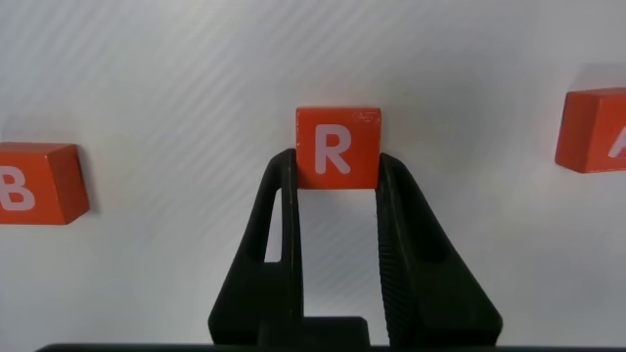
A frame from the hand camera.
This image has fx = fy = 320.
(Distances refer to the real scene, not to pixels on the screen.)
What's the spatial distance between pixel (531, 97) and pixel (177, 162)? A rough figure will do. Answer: About 6 inches.
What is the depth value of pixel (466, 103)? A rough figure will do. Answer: About 5 inches.
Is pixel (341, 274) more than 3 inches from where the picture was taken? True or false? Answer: True.
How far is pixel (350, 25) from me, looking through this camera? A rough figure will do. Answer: About 4 inches.
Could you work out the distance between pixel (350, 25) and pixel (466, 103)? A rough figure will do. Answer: About 2 inches.
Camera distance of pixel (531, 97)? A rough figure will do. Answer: About 5 inches.
